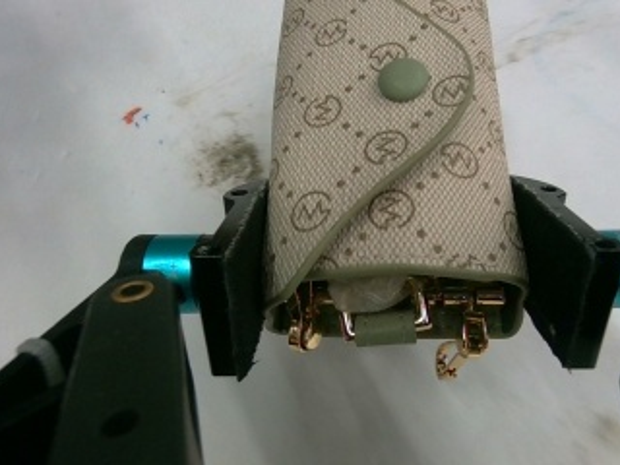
Measured from the camera, the beige monogram-patterned key pouch is three inches away.
From the lens, the grey-green snap button is about four inches away.
